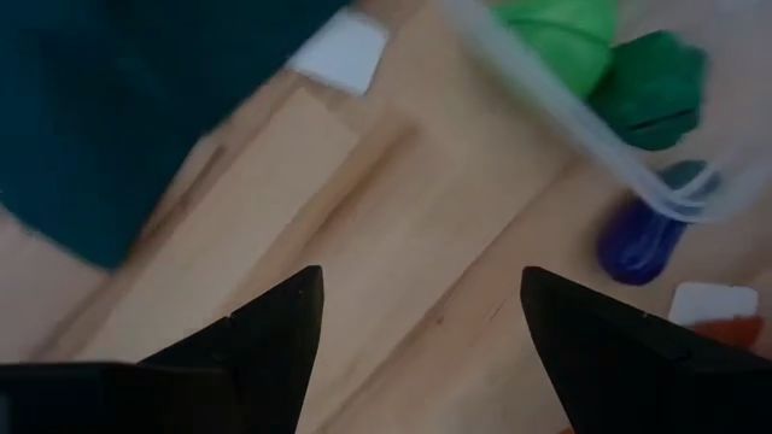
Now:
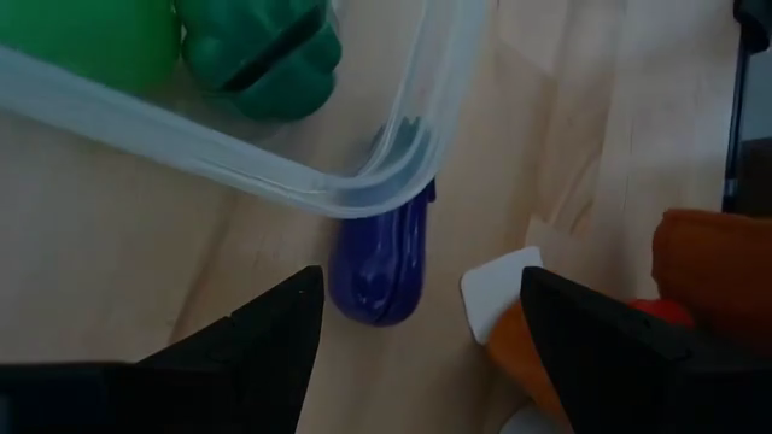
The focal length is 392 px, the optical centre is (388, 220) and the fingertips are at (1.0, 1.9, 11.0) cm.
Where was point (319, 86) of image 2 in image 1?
[672, 139]
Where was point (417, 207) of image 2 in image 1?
[679, 227]
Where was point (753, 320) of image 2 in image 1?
out of view
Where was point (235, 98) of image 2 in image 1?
[626, 132]
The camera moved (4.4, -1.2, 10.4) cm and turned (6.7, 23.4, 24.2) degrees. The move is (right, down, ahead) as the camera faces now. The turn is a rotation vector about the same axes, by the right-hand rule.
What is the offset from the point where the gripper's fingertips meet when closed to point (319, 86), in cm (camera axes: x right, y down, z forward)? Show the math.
Same point in image 1: (672, 139)
Lens distortion: small
Without the rotation = (672, 139) rotated by (-6.7, -23.4, -24.2) degrees = (438, 134)
Disparity in x = 438 − 319 = 119 px
Pixels from centre = 438 − 388 = 50 px
Depth = (focal length × move right − pixels from centre × move ahead) / disparity = (392 × 4.4 − 50 × 10.4) / 119 = (1724.8 − 520) / 119 = 1204.8 / 119 = 10.1 cm
Right of the camera = (x − centre x) × depth / focal length = (319 − 388) × 10.1 / 392 = -1.8 cm
Down from the camera = (y − centre y) × depth / focal length = (86 − 220) × 10.1 / 392 = -3.5 cm
From the fingertips = (right, down, depth) − fingertips = (-1.8, -3.5, 10.1) − (1.0, 1.9, 11.0) = (-2.8, -5.4, -0.9) cm
Would the fingertips close on that exact spot? no
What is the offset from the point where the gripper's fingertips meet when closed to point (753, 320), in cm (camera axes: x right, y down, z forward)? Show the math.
Same point in image 1: out of view, so can't triangulate
Depth ≈ 16.1 cm
Right of the camera ≈ 15.2 cm
Down from the camera ≈ 4.1 cm
From the fingertips = (right, down, depth) − fingertips = (15.2, 4.1, 16.1) − (1.0, 1.9, 11.0) = (14.2, 2.2, 5.1) cm
Would the fingertips close on that exact spot? no
